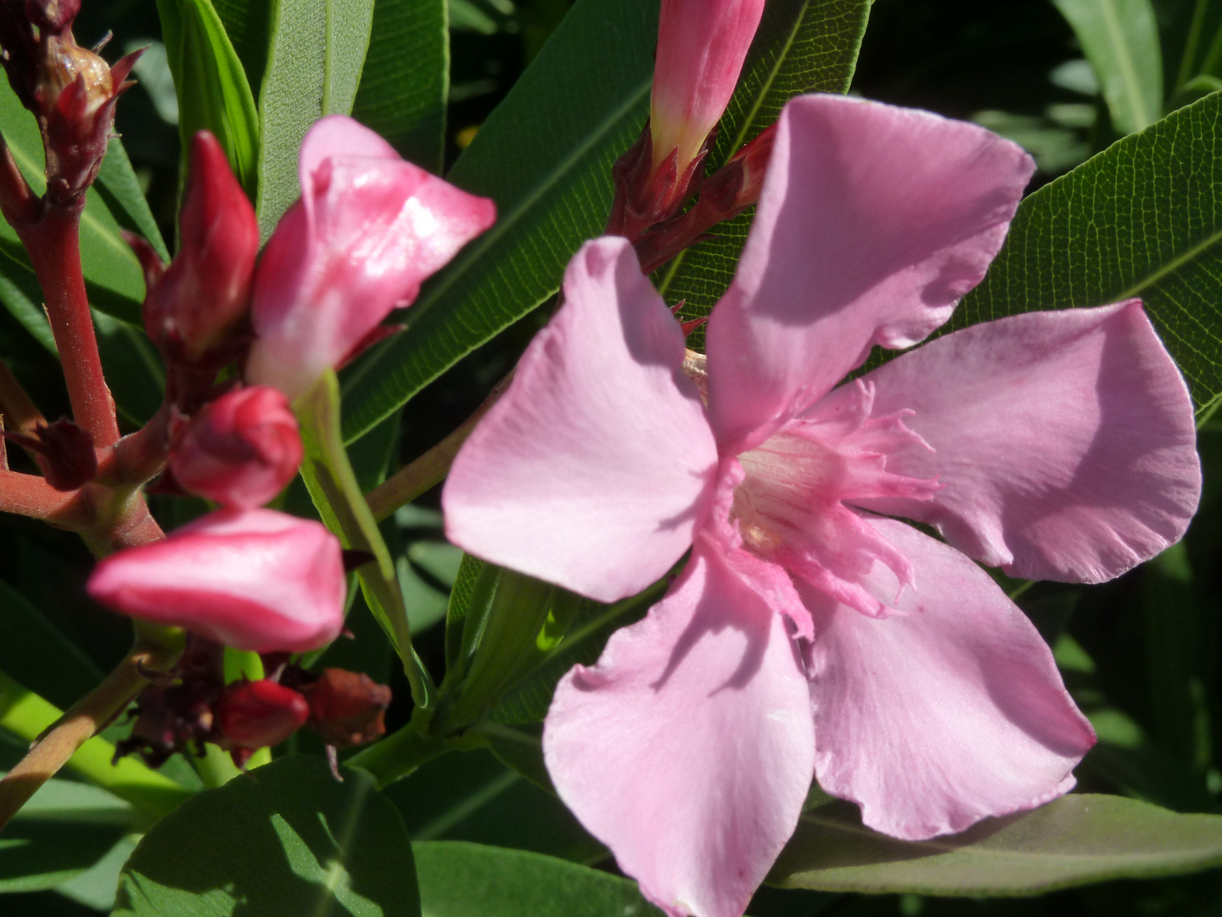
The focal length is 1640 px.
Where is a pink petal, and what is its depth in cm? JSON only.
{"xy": [589, 443], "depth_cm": 10.3}
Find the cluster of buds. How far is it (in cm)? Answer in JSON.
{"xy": [274, 366], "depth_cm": 9.3}
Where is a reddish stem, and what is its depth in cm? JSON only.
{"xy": [72, 317], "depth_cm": 11.0}
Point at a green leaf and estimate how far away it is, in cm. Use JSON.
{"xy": [355, 522], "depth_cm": 9.9}
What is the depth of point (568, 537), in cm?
10.2
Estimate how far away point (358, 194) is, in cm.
9.3
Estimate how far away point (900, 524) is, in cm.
12.5
